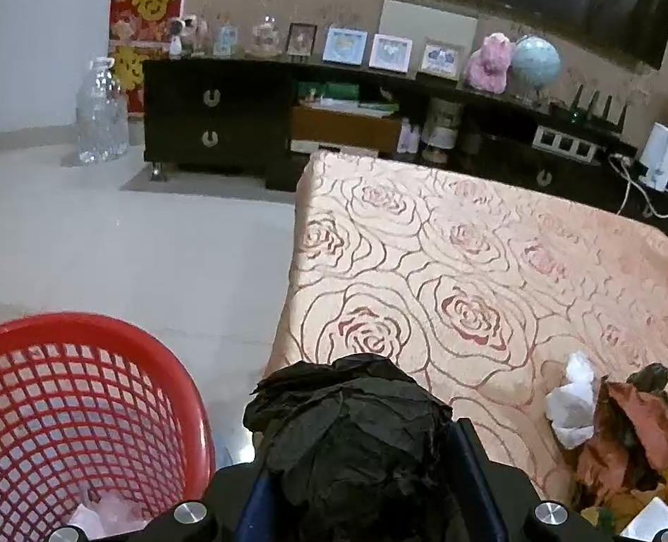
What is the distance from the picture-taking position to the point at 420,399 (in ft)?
0.368

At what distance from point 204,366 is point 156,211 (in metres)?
0.677

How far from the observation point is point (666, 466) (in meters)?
0.167

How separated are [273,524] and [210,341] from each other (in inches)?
32.18

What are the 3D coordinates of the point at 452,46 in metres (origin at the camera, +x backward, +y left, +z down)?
(-1.267, -0.369, -0.753)

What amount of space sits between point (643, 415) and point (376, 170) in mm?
504

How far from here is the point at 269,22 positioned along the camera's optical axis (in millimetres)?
1253

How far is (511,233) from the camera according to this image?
0.515 m

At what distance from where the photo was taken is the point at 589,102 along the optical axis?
4.735 ft

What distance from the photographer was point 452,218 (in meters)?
0.519

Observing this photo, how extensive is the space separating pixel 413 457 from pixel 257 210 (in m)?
1.295

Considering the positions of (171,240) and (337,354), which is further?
(171,240)

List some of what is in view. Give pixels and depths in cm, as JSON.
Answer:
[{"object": "crumpled black paper wad", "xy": [353, 471], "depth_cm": 9.6}, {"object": "dark cabinet", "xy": [240, 118], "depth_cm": 133.6}]

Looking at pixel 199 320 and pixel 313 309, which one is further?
pixel 199 320

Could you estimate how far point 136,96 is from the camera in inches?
65.76

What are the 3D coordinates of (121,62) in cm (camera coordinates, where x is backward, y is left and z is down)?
(-157.4, 92.0, -92.3)

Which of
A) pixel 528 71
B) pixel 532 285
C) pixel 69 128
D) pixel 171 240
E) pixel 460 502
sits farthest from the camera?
pixel 69 128

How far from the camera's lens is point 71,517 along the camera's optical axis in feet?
0.797
